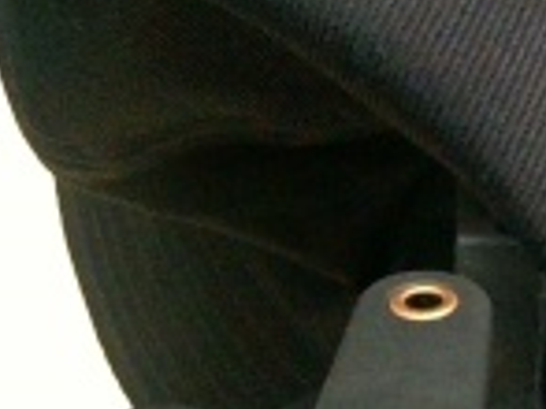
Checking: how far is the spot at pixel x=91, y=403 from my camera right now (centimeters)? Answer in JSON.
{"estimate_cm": 44.0}
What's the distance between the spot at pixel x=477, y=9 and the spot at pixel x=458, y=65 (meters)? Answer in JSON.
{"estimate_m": 0.006}
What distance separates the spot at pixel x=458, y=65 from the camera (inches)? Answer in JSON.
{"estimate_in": 2.9}
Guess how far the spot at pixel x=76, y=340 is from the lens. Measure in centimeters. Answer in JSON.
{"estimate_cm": 45.5}
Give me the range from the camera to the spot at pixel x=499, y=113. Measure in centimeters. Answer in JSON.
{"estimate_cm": 7.3}
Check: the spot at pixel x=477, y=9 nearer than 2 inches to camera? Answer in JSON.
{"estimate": false}
